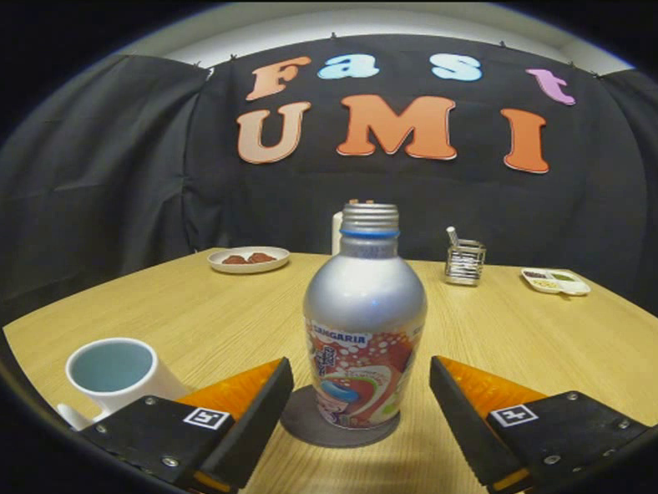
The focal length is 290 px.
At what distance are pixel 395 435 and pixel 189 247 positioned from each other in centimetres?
126.1

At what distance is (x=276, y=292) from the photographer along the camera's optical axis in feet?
1.511

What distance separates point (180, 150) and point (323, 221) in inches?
31.38

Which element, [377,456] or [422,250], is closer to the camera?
[377,456]

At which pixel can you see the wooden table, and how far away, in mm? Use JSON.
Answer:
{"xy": [212, 316], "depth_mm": 343}

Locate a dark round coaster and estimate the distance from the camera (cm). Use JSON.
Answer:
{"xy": [311, 430], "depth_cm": 13.3}

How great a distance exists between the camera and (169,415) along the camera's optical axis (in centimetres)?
6.0

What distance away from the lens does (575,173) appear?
564mm

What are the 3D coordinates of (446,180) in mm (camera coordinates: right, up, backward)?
(321, 252, -737)

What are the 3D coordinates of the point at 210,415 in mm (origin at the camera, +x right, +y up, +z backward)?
(-43, -70, -65)

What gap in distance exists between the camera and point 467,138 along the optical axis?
677 millimetres

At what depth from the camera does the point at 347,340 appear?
0.365 feet

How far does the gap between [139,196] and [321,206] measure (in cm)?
78.0

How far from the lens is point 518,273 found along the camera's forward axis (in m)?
0.582

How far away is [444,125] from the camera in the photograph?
2.262 feet

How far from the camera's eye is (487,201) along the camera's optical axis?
2.320 ft

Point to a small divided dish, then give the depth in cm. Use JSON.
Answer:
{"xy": [554, 281], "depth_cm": 44.8}

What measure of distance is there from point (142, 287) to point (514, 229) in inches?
37.35

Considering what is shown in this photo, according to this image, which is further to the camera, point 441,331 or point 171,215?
point 171,215

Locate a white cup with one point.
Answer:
(113, 370)

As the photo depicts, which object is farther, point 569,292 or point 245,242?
point 245,242

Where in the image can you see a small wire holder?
(463, 262)

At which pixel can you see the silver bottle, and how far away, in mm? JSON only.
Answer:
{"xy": [364, 324], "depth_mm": 108}
